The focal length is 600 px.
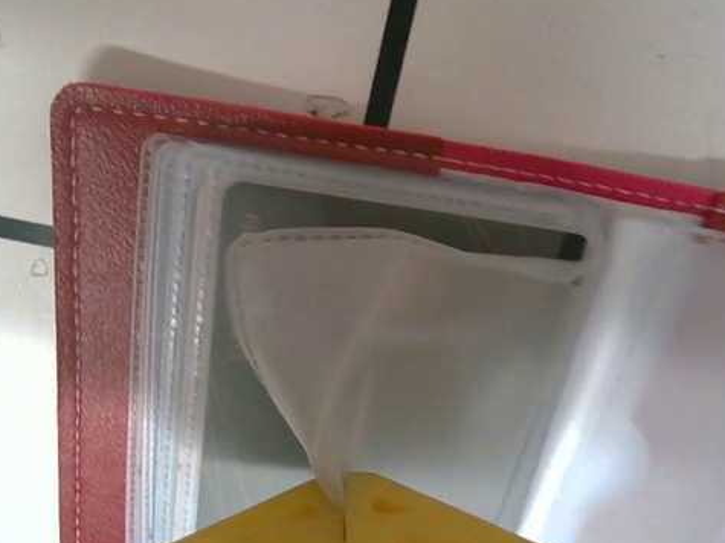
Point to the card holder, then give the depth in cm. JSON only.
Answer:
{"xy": [95, 375], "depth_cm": 10.4}

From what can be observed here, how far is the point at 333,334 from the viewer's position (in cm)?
9.7

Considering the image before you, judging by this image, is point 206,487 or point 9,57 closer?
point 9,57

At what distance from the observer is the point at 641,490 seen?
11.3cm

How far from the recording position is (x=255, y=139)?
9.2 centimetres

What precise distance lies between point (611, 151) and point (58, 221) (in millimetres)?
89

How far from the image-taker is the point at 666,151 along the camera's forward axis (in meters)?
0.10

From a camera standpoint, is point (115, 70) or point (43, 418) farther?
point (43, 418)

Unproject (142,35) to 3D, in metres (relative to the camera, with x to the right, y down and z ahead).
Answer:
(-0.033, -0.035, 0.089)

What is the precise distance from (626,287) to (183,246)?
0.07 m

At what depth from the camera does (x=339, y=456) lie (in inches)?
3.75

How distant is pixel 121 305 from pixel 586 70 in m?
0.08

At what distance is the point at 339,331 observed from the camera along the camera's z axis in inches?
3.81

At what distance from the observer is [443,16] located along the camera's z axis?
9.0 centimetres

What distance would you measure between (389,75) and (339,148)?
1.3cm

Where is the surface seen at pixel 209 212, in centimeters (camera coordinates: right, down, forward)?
(-2.4, -0.9, 9.4)

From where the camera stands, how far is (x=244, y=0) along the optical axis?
0.09 meters
